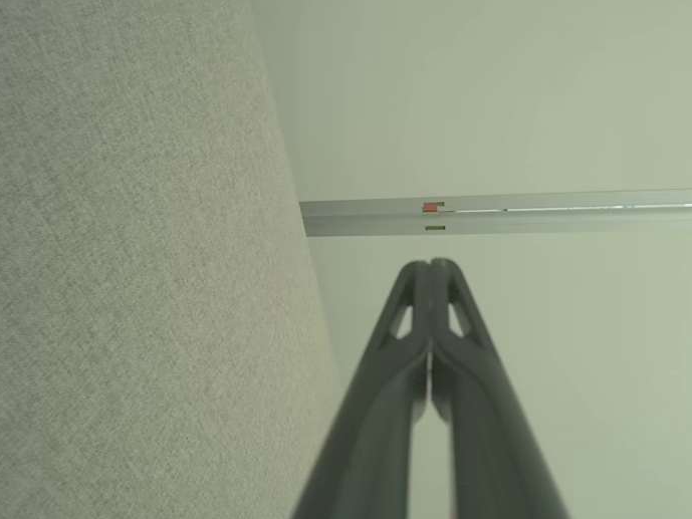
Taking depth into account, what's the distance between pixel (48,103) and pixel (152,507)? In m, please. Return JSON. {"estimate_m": 0.193}
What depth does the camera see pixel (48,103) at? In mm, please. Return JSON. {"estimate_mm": 195}
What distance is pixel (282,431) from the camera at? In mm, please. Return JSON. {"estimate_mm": 420}
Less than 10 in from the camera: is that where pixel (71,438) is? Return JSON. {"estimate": true}
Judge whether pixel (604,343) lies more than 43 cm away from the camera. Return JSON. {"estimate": true}
